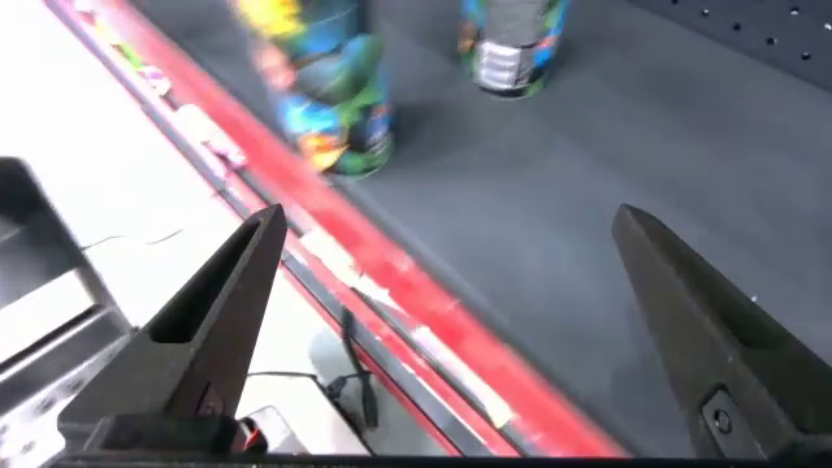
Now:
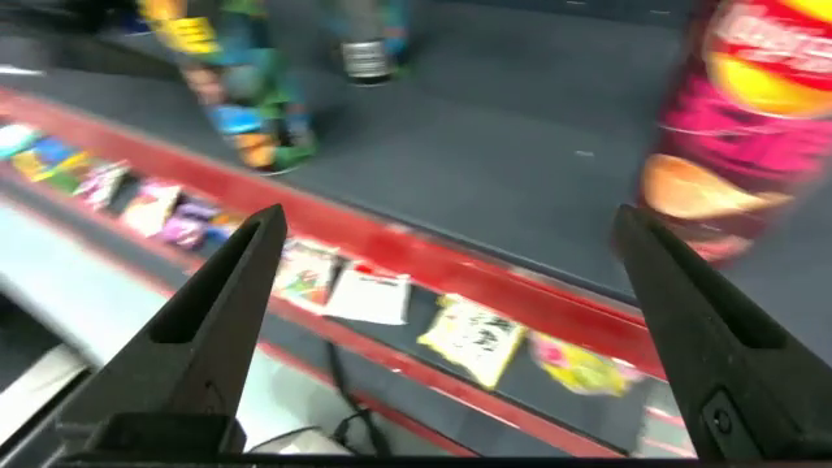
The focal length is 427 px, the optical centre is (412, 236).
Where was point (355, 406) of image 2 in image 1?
[357, 362]
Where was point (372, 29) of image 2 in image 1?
[526, 33]
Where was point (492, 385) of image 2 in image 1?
[499, 426]
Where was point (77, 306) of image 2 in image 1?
[126, 173]
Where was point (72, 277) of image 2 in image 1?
[128, 143]
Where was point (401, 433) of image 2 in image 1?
[391, 400]
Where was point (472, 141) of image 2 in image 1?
[600, 223]
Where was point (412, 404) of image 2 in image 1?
[411, 383]
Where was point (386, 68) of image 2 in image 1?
[519, 82]
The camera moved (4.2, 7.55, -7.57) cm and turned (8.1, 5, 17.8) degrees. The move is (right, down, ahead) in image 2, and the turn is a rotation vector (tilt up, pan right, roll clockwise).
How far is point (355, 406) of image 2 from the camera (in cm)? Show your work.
Same point in image 1: (357, 362)
Lens distortion: small
Without the rotation = (357, 362) rotated by (-8.1, -5, -17.8) degrees = (369, 450)
Disparity in y = 450 - 406 = 44 px
Pixels from centre = 450 - 236 = 214 px
Depth = (focal length × move down - pixels from centre × move ahead) / disparity = (427 × 7.55 - 214 × (-7.57)) / 44 = (3223.85 - (-1619.98)) / 44 = 4843.83 / 44 = 110.1 cm
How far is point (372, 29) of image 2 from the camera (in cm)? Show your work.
Same point in image 1: (526, 33)
Lens distortion: small
Without the rotation = (526, 33) rotated by (-8.1, -5, -17.8) degrees = (429, 87)
Disparity in y = 87 - 29 = 58 px
Pixels from centre = 87 - 236 = -149 px
Depth = (focal length × move down - pixels from centre × move ahead) / disparity = (427 × 7.55 - (-149) × (-7.57)) / 58 = (3223.85 - 1127.93) / 58 = 2095.92 / 58 = 36.1 cm
